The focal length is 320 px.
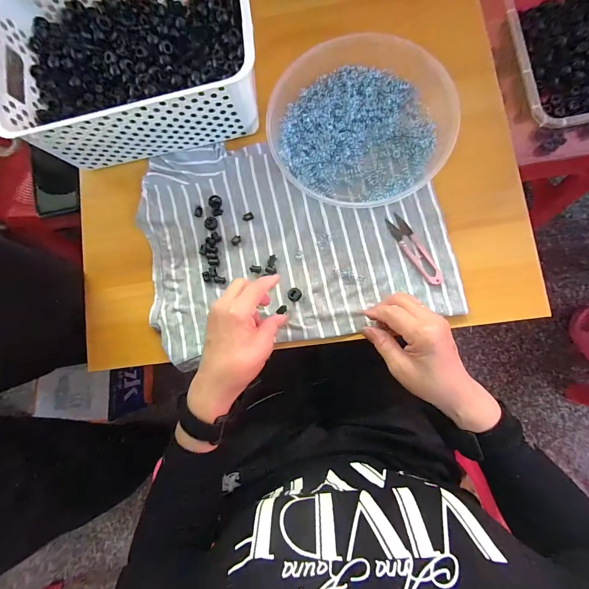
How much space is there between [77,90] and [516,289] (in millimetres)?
633

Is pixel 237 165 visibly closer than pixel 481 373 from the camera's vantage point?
Yes

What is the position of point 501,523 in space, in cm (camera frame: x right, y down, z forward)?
(21.8, 24.2, 34.1)

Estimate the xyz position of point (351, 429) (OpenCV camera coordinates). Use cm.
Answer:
(8.3, 19.6, 46.7)

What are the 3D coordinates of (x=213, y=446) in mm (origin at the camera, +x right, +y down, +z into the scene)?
(-83, 156, 330)

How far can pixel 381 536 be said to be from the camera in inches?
9.94

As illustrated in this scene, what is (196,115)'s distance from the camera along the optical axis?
1.265ft

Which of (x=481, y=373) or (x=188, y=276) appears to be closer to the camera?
(x=188, y=276)

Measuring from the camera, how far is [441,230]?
40.3cm

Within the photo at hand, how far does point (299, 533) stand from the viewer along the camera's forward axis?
10.16 inches

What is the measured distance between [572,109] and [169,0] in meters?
0.588

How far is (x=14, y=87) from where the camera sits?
39.7 centimetres

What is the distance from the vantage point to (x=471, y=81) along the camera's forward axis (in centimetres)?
43.0

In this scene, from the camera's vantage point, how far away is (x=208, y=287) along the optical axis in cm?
42.9

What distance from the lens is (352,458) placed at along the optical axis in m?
0.445

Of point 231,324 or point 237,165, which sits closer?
point 231,324

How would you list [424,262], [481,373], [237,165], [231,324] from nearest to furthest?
[231,324]
[424,262]
[237,165]
[481,373]

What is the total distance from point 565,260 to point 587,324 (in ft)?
0.586

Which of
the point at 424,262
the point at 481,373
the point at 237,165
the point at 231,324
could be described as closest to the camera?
the point at 231,324

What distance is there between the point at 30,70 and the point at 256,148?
1.007ft

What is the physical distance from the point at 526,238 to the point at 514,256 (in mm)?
27

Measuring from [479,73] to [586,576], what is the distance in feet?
1.833

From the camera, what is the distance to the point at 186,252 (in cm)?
44.3
